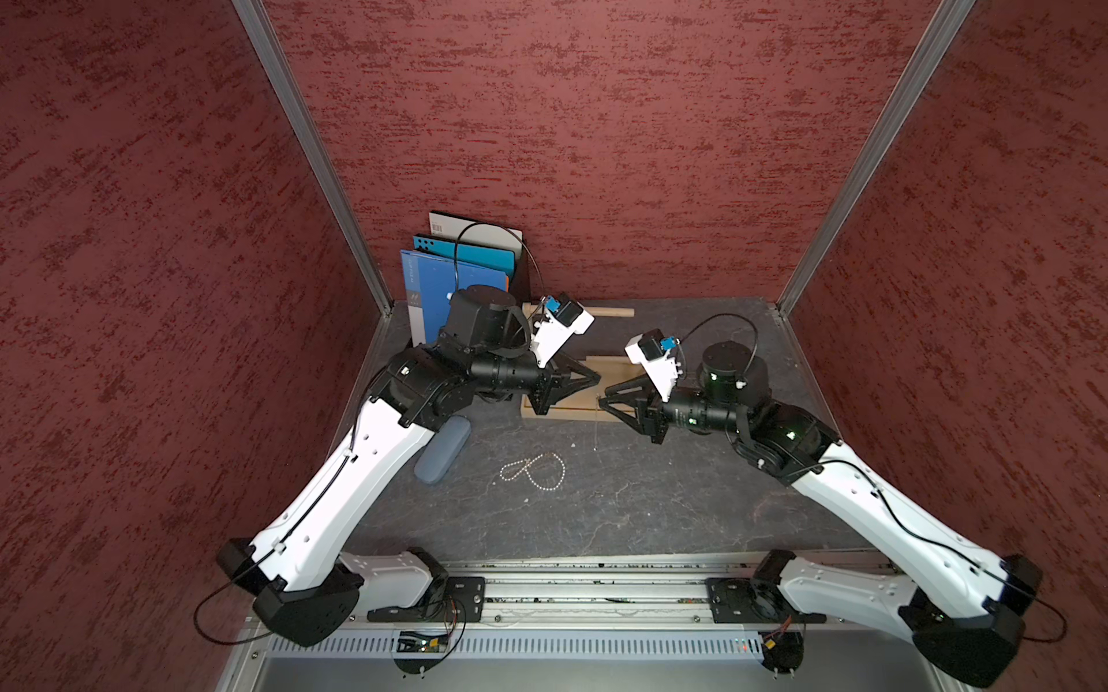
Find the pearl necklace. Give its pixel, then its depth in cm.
(547, 472), 91.2 cm
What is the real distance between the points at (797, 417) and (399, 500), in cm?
76.5
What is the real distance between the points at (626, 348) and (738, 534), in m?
0.535
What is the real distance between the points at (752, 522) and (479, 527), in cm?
55.4
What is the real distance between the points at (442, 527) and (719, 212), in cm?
95.4
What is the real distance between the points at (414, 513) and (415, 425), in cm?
54.4
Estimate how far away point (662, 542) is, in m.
0.823
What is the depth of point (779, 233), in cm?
108.3
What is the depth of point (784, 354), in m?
1.145
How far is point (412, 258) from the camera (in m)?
0.898
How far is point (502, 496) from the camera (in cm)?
87.8
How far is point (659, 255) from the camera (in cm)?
113.1
